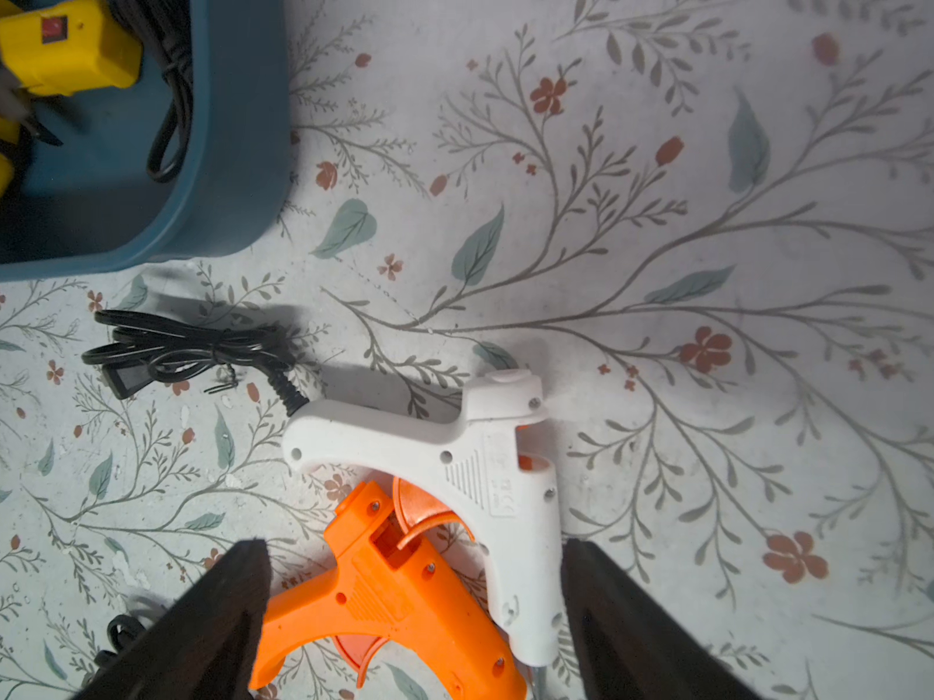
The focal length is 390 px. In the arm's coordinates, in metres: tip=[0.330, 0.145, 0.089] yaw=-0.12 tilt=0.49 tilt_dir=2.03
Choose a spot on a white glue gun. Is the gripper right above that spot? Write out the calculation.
White glue gun: pixel (463, 460)
Where the gripper would land: (457, 475)
Gap right in the picture ≈ 0.002 m
Gap up in the picture ≈ 0.005 m
Picture right, in the arm's axes = (cos(yaw), sin(yaw)) = (cos(-0.12), sin(-0.12)) = (0.993, -0.120)
Picture up, in the arm's axes = (-sin(yaw), cos(yaw)) = (0.120, 0.993)
Move = gap right · picture right + gap up · picture up = 0.002 · (0.993, -0.120) + 0.005 · (0.120, 0.993) = (0.003, 0.005) m
New position = tip + move = (0.330, 0.145) + (0.003, 0.005) = (0.333, 0.150) m
Distance to move = √(0.003² + 0.005²) = 0.006 m
Lined up (within 0.02 m)? 0.006 < 0.02, so yes
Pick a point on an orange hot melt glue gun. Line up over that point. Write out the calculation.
Orange hot melt glue gun: pixel (393, 594)
Where the gripper would land: (457, 475)
Gap right in the picture ≈ -0.026 m
Gap up in the picture ≈ -0.051 m
Picture right, in the arm's axes = (cos(yaw), sin(yaw)) = (cos(-0.12), sin(-0.12)) = (0.993, -0.120)
Picture up, in the arm's axes = (-sin(yaw), cos(yaw)) = (0.120, 0.993)
Move = gap right · picture right + gap up · picture up = -0.026 · (0.993, -0.120) + (-0.051) · (0.120, 0.993) = (-0.032, -0.048) m
New position = tip + move = (0.330, 0.145) + (-0.032, -0.048) = (0.298, 0.097) m
Distance to move = √((-0.032)² + (-0.048)²) = 0.058 m
Lined up before the move (within 0.02 m)? 0.058 ≥ 0.02, so no
